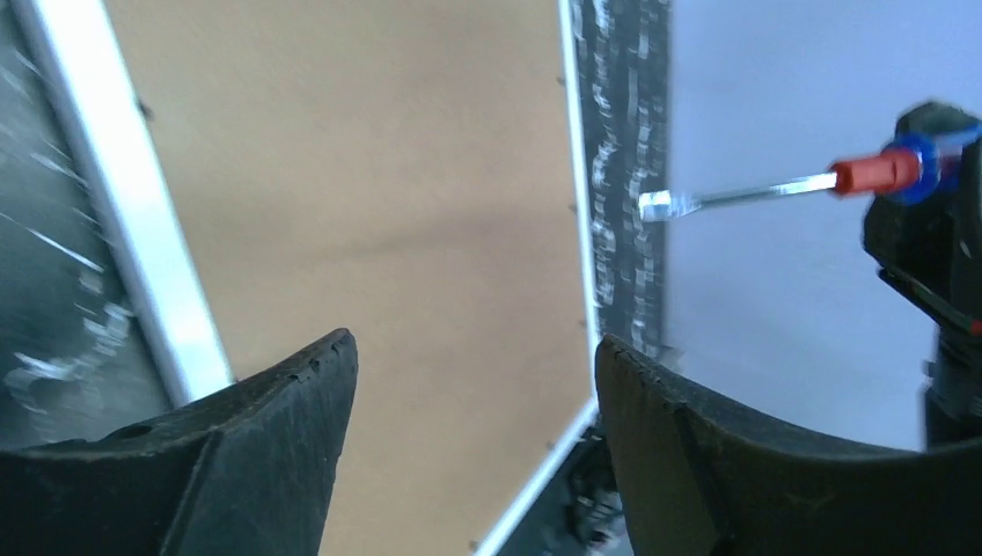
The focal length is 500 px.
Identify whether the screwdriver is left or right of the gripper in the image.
Right.

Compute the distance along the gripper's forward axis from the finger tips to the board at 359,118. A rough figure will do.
5 inches.

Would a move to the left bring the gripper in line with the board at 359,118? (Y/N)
Y.

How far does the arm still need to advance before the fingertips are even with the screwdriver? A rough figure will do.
2 inches.

